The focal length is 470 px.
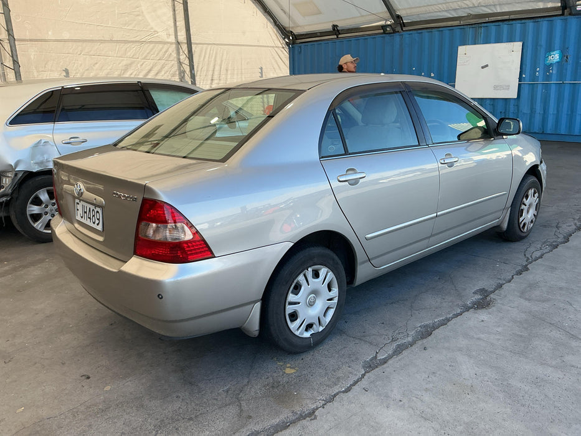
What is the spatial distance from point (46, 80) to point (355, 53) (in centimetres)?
975

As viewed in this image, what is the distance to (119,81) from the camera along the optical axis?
16.8ft

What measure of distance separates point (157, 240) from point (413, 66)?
11.2 meters

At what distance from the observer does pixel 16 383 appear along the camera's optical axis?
2.44m

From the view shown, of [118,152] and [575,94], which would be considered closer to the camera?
[118,152]

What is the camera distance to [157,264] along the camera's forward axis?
206 centimetres

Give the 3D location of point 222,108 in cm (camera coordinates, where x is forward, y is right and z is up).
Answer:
(292, -43, 68)

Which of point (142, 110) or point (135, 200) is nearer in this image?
point (135, 200)

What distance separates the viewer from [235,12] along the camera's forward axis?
1280 cm

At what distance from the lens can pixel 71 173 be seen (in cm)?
257

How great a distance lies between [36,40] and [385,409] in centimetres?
996

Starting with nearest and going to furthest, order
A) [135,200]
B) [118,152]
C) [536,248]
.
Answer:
1. [135,200]
2. [118,152]
3. [536,248]

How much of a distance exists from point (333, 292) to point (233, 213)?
2.86 feet

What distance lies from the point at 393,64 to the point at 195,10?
207 inches

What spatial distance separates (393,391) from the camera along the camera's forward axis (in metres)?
2.29

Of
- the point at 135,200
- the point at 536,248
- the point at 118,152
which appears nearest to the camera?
the point at 135,200

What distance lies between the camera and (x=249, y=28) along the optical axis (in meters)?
13.3

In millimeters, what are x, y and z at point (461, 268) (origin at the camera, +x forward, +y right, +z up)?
(3799, 1386, -412)

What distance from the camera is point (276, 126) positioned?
8.15 feet

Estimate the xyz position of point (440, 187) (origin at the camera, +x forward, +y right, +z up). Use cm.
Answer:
(318, 102, 21)

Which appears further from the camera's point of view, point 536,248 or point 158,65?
point 158,65

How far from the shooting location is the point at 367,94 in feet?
9.80

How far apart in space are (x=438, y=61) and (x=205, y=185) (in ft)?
35.4
